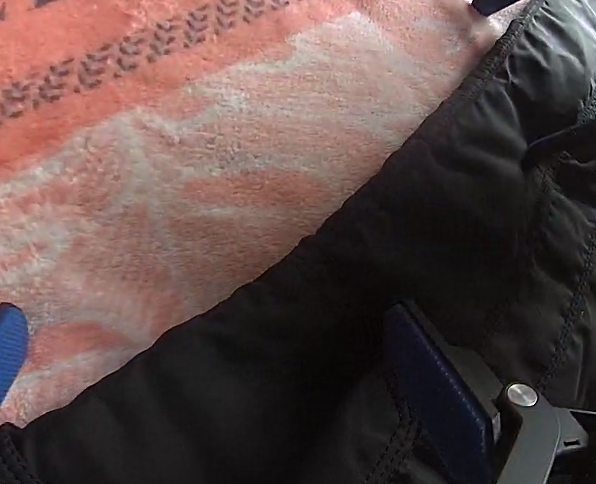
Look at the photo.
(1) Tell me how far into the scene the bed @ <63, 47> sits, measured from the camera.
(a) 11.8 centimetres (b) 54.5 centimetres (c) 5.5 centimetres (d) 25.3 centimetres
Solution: (a)
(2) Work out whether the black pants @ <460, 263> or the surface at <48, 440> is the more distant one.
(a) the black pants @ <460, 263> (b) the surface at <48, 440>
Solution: (a)
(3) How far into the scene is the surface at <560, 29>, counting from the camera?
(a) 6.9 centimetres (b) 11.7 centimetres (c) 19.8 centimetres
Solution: (c)
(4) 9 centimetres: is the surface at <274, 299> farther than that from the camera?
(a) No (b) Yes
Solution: (b)
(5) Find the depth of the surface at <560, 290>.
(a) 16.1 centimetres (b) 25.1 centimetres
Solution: (a)
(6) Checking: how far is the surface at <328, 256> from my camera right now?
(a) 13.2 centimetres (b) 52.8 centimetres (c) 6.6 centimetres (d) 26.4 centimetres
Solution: (a)
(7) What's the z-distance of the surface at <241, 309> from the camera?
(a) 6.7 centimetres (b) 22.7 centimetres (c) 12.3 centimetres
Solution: (c)
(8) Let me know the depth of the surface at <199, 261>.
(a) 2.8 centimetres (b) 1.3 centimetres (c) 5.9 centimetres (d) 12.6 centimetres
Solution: (d)
